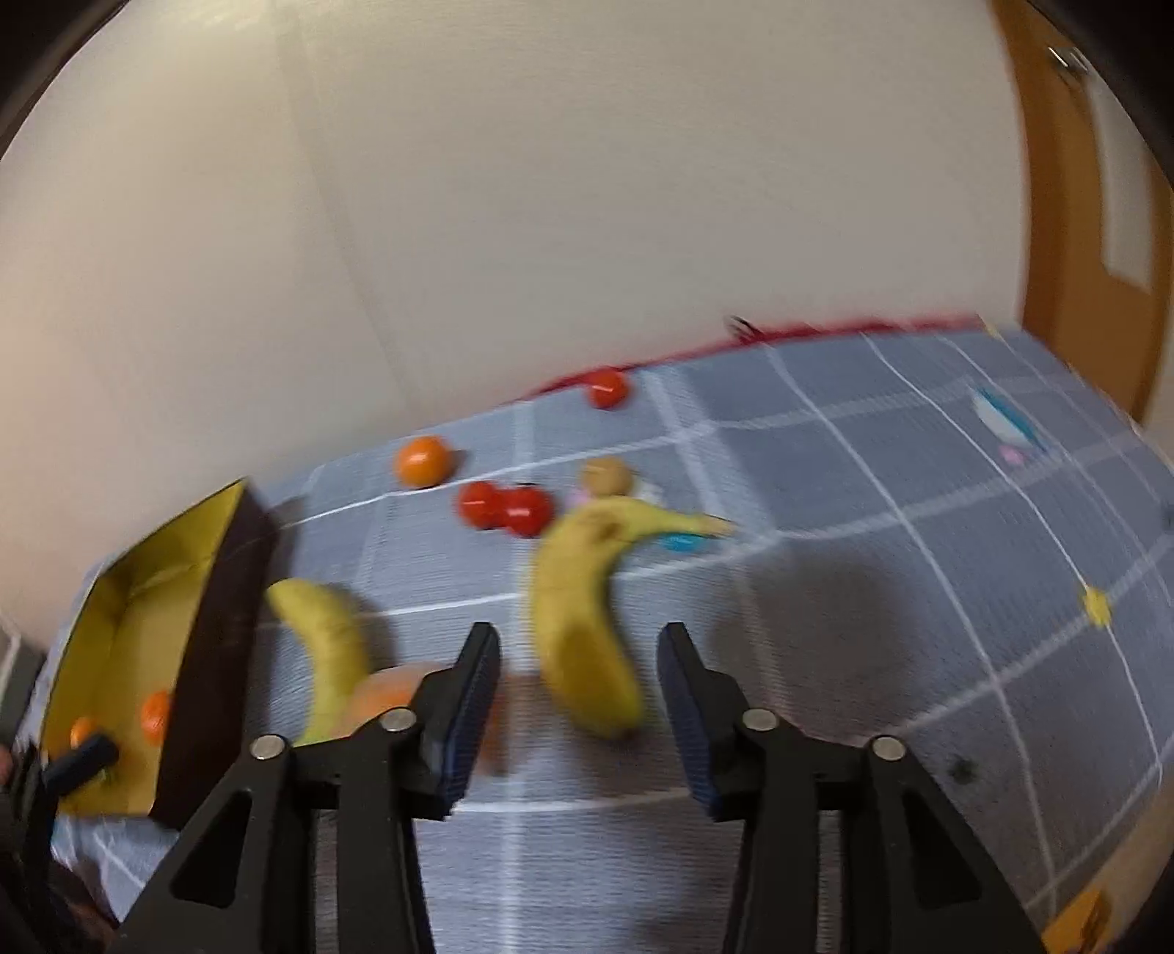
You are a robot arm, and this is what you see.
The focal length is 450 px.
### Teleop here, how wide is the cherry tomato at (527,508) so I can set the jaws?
Approximately 2.7 centimetres

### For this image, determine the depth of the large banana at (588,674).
Approximately 15.9 centimetres

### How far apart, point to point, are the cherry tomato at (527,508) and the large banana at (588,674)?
Approximately 10.7 centimetres

